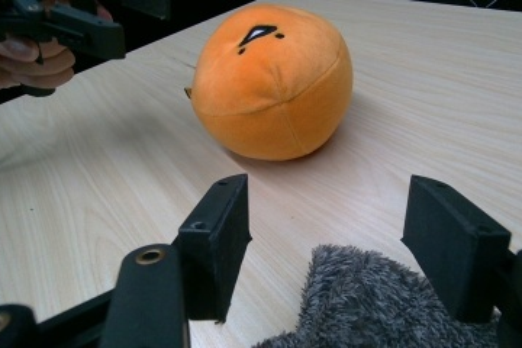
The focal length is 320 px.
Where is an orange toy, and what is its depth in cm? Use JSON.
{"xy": [273, 83], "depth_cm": 19.4}
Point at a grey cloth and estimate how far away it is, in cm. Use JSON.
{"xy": [366, 303], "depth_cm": 14.3}
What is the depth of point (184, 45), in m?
0.524
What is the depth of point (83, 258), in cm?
22.2
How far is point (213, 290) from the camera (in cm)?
7.2
